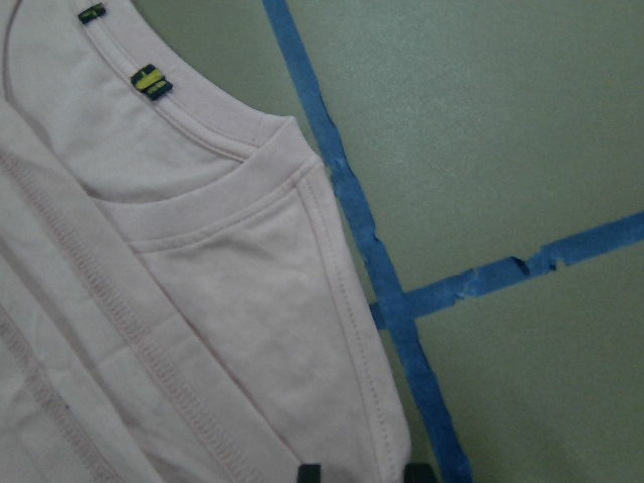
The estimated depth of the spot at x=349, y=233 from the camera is 0.178 meters.
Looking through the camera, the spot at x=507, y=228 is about 0.174 meters away.
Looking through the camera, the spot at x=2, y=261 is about 0.185 meters away.
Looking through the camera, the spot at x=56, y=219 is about 0.188 meters away.
